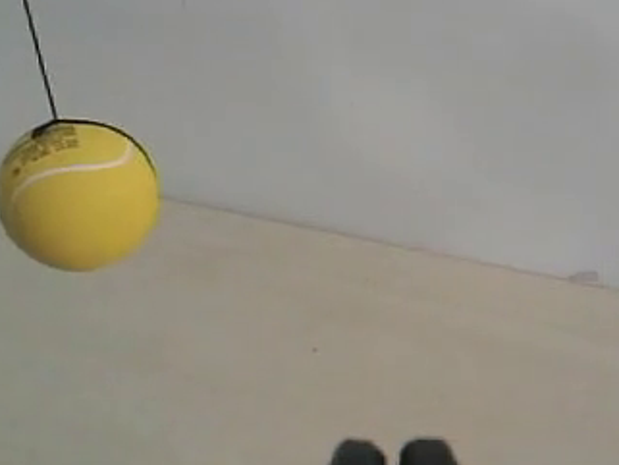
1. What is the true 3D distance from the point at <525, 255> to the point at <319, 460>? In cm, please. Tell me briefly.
Roughly 22.5 cm.
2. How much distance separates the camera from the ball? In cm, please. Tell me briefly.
Maybe 35.6 cm.
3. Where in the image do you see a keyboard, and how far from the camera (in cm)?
The camera can't see the keyboard from here.
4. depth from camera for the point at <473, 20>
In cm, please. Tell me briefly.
Estimated at 59.6 cm.
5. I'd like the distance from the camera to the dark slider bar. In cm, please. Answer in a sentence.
This photo doesn't show any dark slider bar.
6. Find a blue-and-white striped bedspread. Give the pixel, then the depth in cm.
I don't see a blue-and-white striped bedspread.
